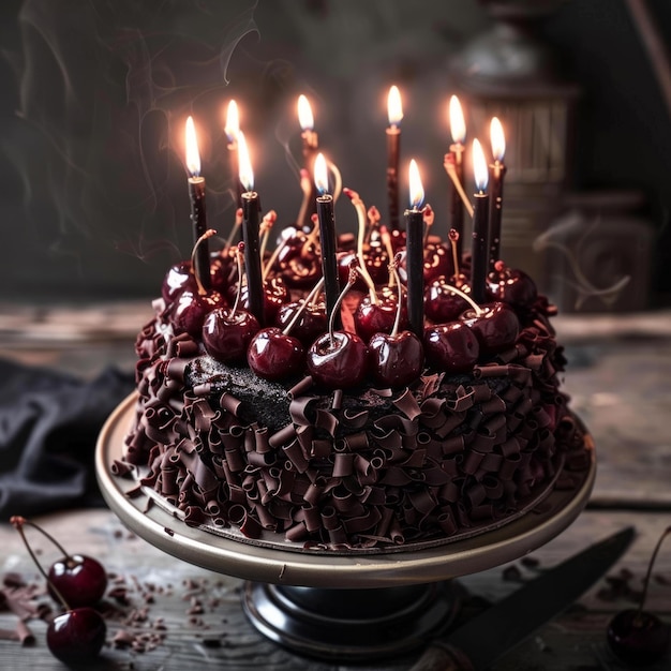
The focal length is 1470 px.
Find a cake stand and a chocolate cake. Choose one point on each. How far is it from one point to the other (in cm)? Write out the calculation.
Cake stand: at (327, 579), depth: about 59.1 cm
Chocolate cake: at (357, 409), depth: about 60.0 cm
Offset in the image plane: about 6.9 cm
Depth offset = 60.0 - 59.1 = 0.9 cm
Distance = sqrt(offset in the image plane^2 + depth offset^2) = sqrt(6.9^2 + 0.9^2) = 7.0 cm
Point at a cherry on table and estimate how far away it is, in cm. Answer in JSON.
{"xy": [76, 636], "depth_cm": 64.9}
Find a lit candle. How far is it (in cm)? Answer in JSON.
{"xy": [251, 232], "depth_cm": 60.9}
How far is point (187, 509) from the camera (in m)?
0.62
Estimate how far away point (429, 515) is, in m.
0.61
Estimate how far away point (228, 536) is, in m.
0.61
